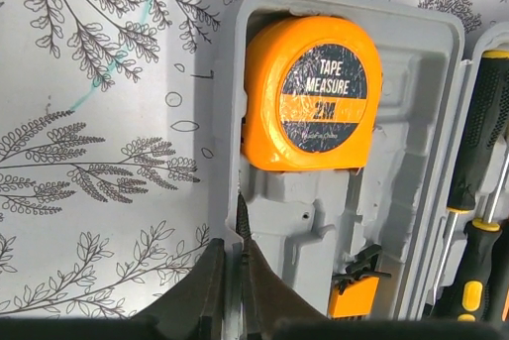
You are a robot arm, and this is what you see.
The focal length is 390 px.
Which of the two gets the larger horizontal pixel coordinate, the tape measure or the slim screwdriver at pixel (x=495, y=82)? the slim screwdriver
Which way would a fan aimed from the tape measure at the slim screwdriver at pixel (x=495, y=82) push the air, left or right as seen by the camera? right
